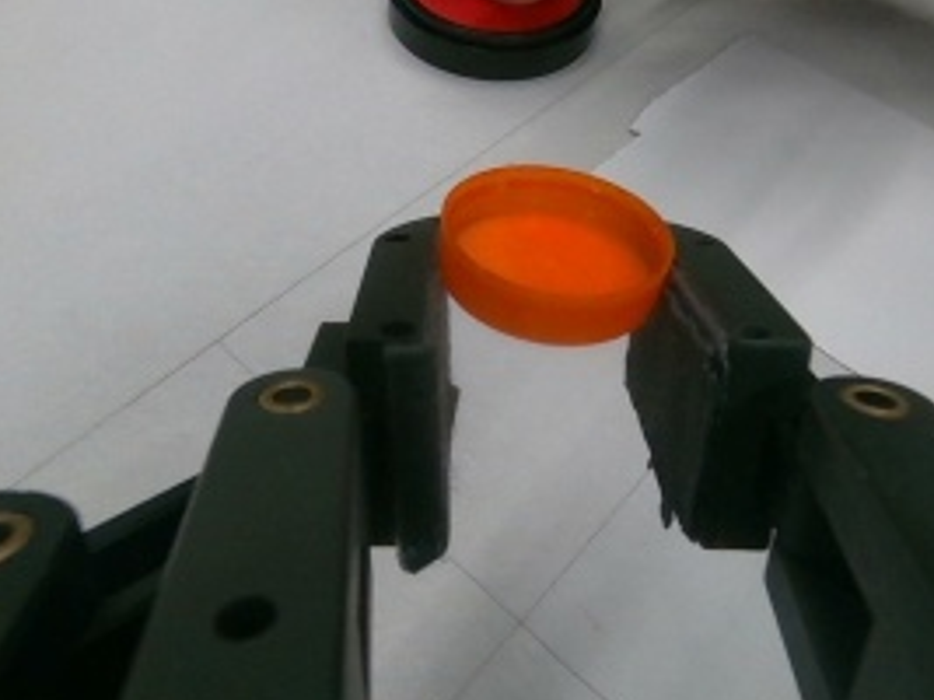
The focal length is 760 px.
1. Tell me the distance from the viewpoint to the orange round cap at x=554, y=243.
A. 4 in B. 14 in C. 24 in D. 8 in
A.
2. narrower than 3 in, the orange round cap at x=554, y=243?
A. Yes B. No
A.
